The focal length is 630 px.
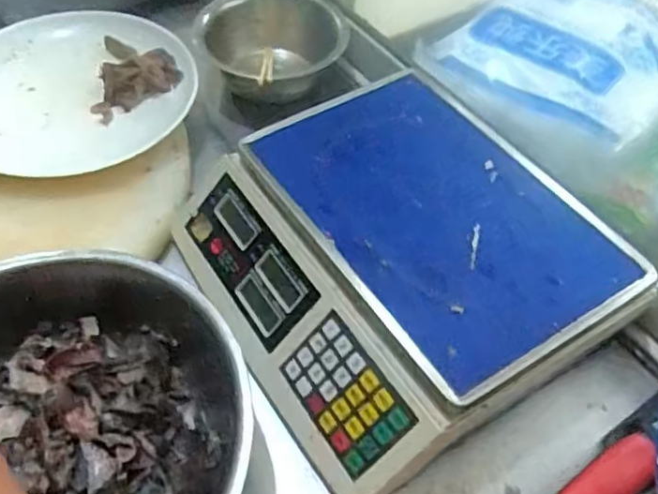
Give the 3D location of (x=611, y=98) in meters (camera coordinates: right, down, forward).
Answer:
(0.331, -0.175, 0.767)

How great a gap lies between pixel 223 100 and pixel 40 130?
22.6 centimetres

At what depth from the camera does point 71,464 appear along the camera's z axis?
17.40 inches

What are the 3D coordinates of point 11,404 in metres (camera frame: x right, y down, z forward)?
(-0.248, 0.123, 0.480)

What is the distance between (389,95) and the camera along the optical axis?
63.4 centimetres

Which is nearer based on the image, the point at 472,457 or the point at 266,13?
the point at 472,457

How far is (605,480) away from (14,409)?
1.484 ft

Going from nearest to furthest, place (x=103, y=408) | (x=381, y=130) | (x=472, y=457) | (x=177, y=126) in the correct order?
(x=103, y=408)
(x=472, y=457)
(x=381, y=130)
(x=177, y=126)

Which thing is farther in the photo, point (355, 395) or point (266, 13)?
point (266, 13)

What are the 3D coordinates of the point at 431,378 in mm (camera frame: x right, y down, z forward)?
(75, 96, 475)

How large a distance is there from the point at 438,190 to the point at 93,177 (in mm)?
349

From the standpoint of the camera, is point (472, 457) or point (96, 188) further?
point (96, 188)

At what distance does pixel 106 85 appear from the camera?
0.723 m

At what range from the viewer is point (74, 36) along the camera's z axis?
74.8 centimetres

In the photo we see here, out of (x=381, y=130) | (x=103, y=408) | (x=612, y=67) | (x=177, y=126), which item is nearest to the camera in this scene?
(x=103, y=408)

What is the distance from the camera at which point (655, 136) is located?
2.601 feet

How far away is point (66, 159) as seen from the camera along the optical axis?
681mm

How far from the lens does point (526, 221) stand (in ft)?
1.849

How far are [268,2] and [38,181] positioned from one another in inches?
15.20

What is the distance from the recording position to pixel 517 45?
0.779m

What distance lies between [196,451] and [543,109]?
546 mm

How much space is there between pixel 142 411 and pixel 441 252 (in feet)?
0.889

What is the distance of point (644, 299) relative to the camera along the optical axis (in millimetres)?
546
